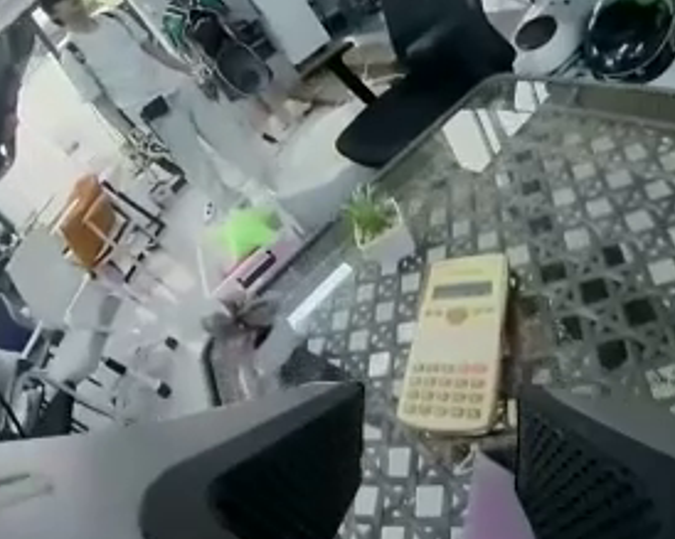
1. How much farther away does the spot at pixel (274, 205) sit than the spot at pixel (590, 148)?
142.9 centimeters
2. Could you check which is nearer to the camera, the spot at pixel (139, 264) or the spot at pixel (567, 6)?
the spot at pixel (567, 6)
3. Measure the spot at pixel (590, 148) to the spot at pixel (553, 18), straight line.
115.5 centimeters
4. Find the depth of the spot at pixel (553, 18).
100.6 centimeters
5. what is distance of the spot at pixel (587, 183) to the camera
30.8 centimeters
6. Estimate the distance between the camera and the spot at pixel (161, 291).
265.7 centimeters
